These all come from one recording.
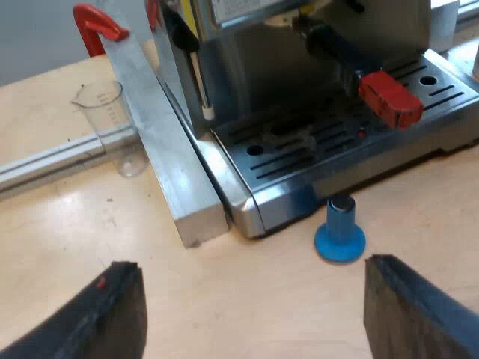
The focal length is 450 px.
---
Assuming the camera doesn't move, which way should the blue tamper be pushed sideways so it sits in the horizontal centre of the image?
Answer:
Left.
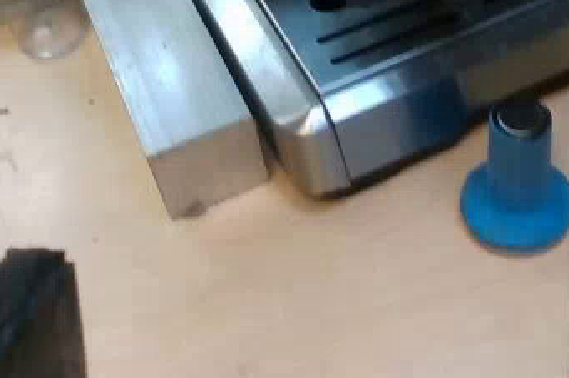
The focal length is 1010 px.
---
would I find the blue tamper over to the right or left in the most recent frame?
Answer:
Right.
